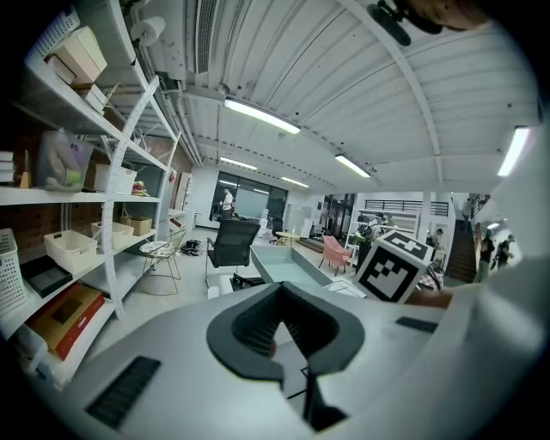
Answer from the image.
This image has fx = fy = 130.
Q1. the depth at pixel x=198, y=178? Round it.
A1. Approx. 15 feet

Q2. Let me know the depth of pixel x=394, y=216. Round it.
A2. Approx. 10 feet

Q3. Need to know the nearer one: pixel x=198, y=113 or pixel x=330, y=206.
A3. Pixel x=198, y=113

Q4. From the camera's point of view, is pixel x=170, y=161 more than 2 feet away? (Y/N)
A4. Y

